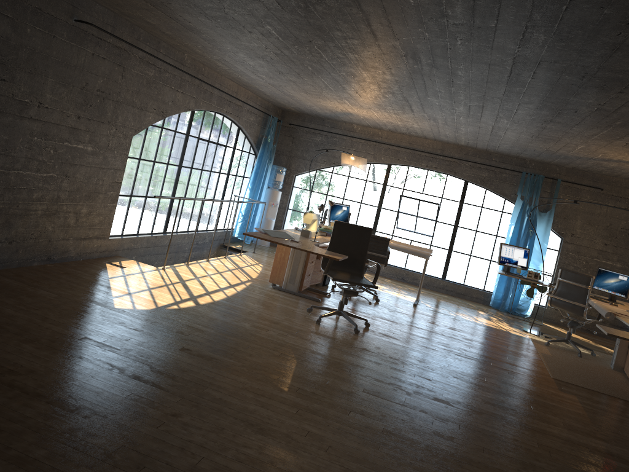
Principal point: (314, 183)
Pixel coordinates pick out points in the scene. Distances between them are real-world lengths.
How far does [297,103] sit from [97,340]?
5772mm

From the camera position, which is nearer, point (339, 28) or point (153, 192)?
point (339, 28)

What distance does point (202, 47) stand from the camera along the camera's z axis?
5.96m

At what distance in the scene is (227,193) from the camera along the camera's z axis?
2342 centimetres

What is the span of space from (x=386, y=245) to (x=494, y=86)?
304cm

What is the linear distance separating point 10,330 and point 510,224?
7.49 m

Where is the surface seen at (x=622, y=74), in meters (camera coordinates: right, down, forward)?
(2.02, -0.71, 3.55)

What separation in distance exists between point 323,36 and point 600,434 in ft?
12.3

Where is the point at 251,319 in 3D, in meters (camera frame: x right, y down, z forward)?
(-0.58, 1.25, 4.96)

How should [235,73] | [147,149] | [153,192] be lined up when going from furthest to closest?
1. [153,192]
2. [147,149]
3. [235,73]

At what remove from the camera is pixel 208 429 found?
2800mm

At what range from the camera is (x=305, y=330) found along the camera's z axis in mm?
5012

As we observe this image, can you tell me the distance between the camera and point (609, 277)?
701 cm

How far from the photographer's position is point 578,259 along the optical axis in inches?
343

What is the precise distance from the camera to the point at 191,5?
14.3 ft

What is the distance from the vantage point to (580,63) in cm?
354

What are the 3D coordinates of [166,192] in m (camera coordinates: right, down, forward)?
(-8.92, 0.53, 32.61)

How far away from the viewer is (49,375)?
297cm

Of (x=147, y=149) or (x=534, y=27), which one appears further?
(x=147, y=149)

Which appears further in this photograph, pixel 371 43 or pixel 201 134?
pixel 201 134

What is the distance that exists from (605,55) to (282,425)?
2891 millimetres

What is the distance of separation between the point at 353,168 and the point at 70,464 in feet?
19.2

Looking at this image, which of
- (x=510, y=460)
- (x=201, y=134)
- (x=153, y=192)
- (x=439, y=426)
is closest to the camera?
(x=510, y=460)
